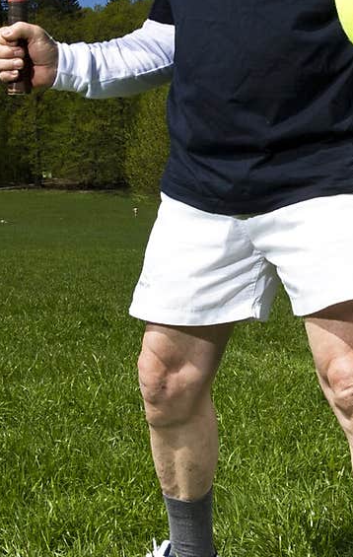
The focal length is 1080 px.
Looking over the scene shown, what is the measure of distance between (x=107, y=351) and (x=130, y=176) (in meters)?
46.9

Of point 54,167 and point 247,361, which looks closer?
point 247,361

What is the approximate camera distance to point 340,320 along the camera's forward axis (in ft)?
9.56

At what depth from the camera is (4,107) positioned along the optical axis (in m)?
75.6

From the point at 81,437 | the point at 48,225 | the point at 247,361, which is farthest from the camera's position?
the point at 48,225

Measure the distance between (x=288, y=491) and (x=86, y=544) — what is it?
37.4 inches

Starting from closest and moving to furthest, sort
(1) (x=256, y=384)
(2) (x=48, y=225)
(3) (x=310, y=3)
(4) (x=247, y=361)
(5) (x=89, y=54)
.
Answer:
(3) (x=310, y=3) → (5) (x=89, y=54) → (1) (x=256, y=384) → (4) (x=247, y=361) → (2) (x=48, y=225)

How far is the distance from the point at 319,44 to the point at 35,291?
37.8ft

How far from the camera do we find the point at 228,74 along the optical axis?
3.02 metres

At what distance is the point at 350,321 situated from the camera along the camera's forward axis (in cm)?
290

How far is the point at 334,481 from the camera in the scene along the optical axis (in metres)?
4.73

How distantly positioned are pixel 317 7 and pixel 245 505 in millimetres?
2149

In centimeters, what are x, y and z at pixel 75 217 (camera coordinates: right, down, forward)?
(-498, -305, 5411)

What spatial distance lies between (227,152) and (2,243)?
98.3 feet

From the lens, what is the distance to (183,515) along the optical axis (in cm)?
350

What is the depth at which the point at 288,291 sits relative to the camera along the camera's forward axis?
10.2ft

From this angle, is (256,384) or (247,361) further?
(247,361)

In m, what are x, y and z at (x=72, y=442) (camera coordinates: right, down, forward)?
(-0.50, 0.79, 5.35)

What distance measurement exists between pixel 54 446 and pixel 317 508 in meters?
1.53

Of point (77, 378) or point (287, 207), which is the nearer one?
point (287, 207)

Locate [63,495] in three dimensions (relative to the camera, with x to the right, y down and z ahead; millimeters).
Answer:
(-457, 885, 4519)

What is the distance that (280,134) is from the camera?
295cm

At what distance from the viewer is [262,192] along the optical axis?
118 inches
